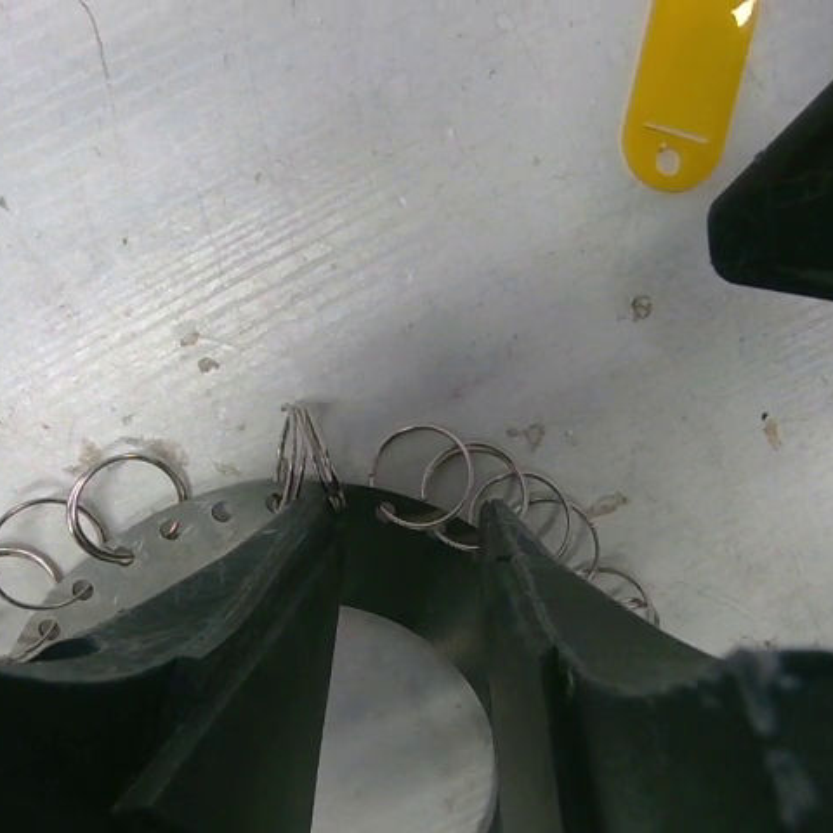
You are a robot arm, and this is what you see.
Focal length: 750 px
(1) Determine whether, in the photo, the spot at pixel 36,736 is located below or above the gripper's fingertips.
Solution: below
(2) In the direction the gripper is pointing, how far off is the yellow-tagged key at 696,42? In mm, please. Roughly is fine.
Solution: 82mm
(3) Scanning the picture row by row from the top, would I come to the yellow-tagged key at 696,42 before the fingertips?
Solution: yes
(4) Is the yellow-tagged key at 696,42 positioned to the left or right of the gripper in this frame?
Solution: right
